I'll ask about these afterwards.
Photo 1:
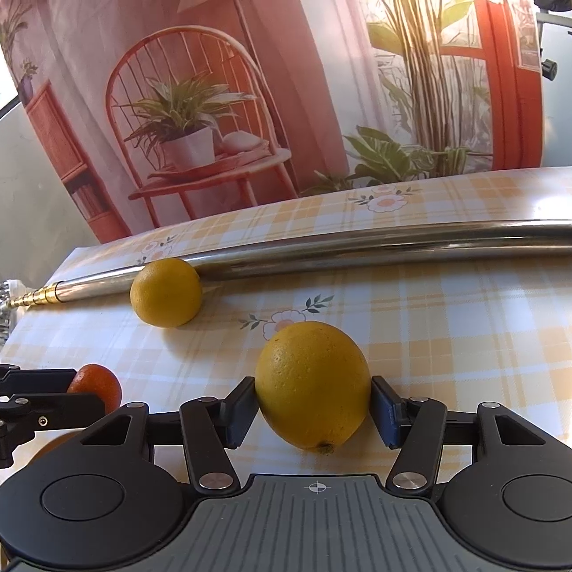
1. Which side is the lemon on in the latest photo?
left
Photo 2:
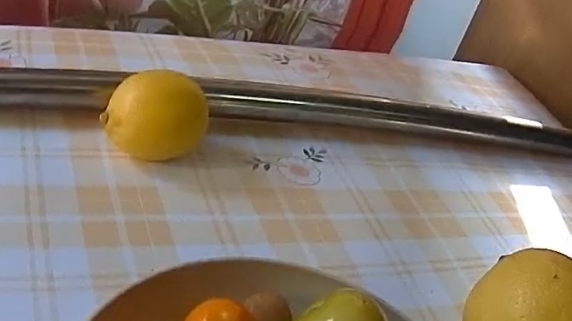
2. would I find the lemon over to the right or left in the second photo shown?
left
